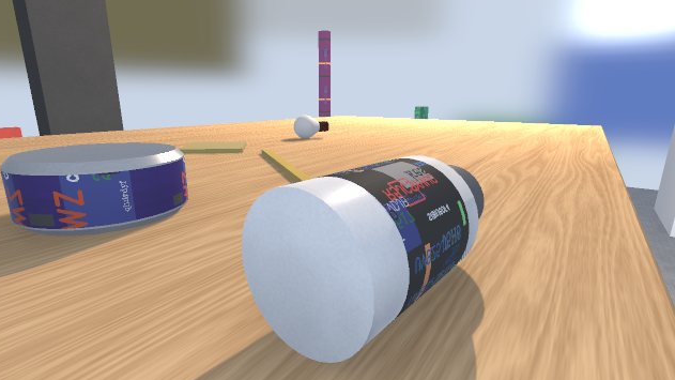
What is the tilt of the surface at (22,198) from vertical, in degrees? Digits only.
0
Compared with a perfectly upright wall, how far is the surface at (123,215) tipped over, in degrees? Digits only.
0
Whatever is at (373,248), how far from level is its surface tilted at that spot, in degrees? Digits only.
58
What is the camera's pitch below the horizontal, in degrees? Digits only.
14
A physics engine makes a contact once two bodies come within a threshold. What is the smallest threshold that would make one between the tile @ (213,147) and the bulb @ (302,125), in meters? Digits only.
0.099
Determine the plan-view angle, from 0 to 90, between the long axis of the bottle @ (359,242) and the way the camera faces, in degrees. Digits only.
39
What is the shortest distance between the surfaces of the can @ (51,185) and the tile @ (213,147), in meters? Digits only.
0.185
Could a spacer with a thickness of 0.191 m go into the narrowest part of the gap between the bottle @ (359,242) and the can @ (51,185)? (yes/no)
No
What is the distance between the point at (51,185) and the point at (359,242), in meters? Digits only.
0.158
